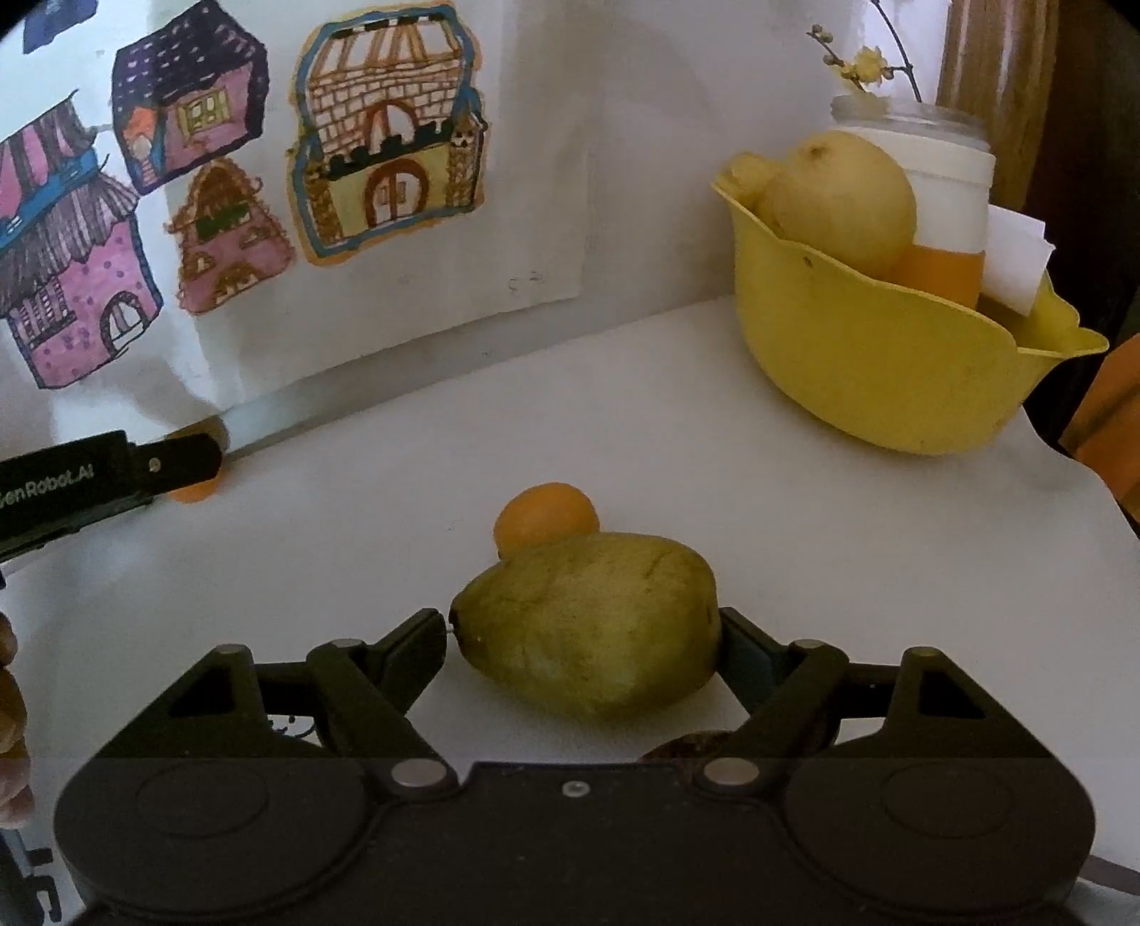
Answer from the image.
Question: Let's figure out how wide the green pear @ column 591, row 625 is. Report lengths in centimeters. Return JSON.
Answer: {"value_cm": 4.6}

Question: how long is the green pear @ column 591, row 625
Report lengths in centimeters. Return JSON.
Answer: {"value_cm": 6.4}

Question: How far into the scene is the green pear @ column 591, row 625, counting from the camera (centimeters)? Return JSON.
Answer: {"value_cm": 11.9}

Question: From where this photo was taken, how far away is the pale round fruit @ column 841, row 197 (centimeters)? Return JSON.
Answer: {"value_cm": 14.1}

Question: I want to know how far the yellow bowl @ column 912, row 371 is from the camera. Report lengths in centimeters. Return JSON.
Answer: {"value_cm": 17.5}

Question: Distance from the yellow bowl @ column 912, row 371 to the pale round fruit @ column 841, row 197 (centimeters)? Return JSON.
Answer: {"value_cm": 7.5}

